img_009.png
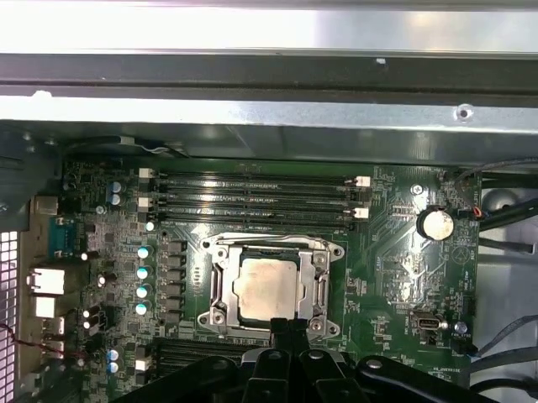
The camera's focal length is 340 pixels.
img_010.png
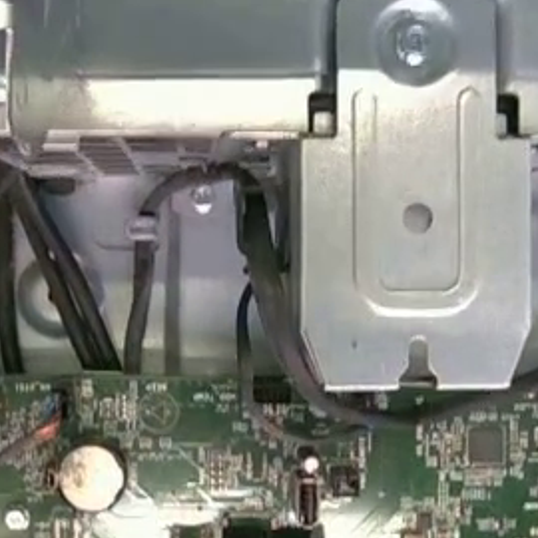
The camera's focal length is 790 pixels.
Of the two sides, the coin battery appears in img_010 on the left.
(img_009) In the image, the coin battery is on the right.
